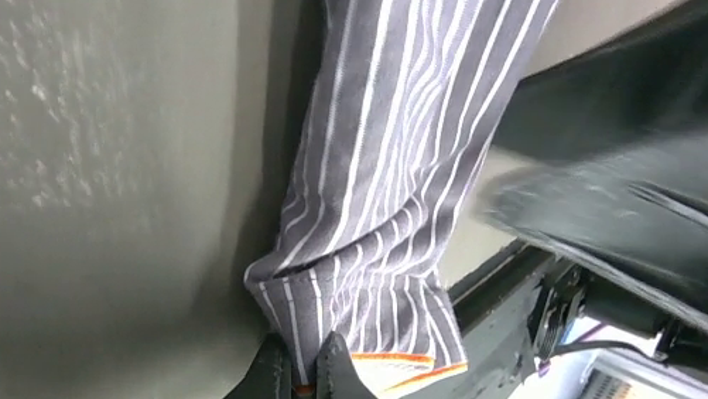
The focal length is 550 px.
Is the tool tip left of the striped cloth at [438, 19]?
Yes.
How much distance separates the camera from the striped cloth? Roughly is fine.
The estimated depth of the striped cloth from the camera is 0.12 m.
